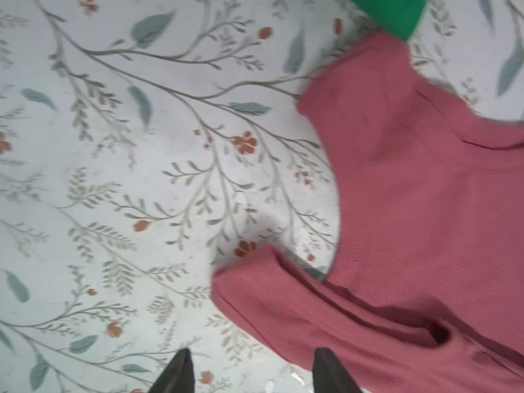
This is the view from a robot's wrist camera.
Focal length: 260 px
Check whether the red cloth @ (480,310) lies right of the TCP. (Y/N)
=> Y
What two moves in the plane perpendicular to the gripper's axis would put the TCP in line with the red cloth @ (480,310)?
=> You'd move 7.8 in to the right and 3.3 in down.
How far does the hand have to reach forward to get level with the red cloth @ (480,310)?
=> It's 4.2 in.
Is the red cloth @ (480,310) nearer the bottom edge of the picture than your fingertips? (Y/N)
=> N.
